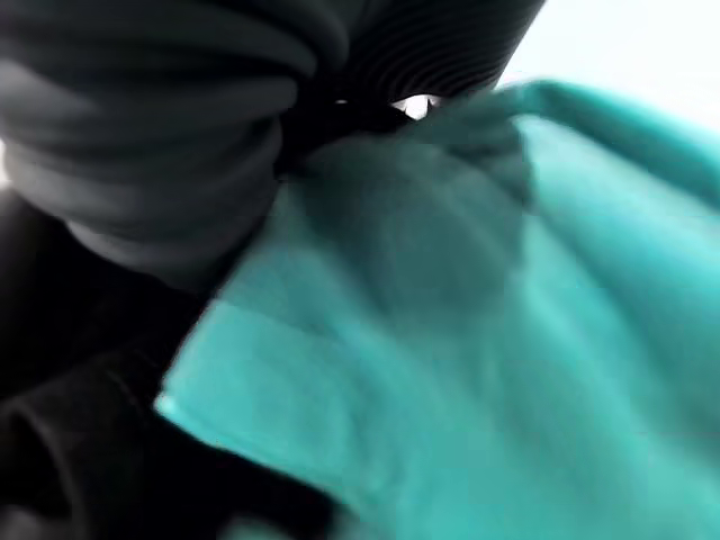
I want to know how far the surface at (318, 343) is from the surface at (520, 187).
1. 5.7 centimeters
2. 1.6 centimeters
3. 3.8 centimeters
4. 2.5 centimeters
1.
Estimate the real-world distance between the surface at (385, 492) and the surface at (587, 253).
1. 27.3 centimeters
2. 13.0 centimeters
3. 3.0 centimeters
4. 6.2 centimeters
4.
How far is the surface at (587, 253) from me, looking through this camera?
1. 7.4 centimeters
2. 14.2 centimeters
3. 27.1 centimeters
1.
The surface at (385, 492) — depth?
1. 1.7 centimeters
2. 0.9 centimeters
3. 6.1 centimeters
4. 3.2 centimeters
3.
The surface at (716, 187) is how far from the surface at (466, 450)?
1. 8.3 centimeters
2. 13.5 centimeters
1.
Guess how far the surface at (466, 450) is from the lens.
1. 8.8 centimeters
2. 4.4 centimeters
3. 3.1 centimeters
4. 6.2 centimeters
4.
